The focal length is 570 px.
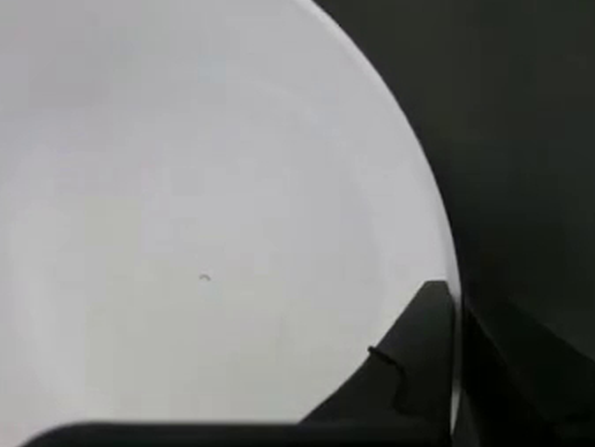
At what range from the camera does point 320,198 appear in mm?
142

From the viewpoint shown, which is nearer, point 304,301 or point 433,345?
point 433,345

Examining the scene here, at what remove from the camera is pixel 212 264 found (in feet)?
0.530

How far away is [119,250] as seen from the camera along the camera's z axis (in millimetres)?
170

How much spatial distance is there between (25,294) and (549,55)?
0.257 m

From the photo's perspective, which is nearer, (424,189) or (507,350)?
(507,350)

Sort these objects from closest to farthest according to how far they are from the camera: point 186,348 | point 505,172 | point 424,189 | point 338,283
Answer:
point 424,189 < point 338,283 < point 186,348 < point 505,172

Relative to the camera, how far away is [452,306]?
0.292 feet

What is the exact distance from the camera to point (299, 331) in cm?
15.0

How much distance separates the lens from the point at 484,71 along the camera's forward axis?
292 millimetres

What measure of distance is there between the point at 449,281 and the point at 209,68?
80 millimetres

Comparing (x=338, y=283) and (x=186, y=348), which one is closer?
(x=338, y=283)

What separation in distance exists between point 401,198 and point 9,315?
0.378ft

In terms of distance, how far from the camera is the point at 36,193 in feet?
0.555

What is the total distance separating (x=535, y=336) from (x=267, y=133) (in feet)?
0.291

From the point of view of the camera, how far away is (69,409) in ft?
0.550

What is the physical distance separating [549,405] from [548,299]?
9.73 inches

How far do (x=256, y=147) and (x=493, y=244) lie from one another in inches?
7.26

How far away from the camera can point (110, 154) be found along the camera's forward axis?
0.164 m

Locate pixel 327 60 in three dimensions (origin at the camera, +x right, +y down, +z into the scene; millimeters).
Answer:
(7, -34, 118)

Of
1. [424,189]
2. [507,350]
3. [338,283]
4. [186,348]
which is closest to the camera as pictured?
[507,350]

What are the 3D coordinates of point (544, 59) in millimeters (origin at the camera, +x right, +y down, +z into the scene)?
(130, -87, 282)

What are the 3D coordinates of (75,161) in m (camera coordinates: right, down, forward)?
(-0.059, -0.017, 0.166)
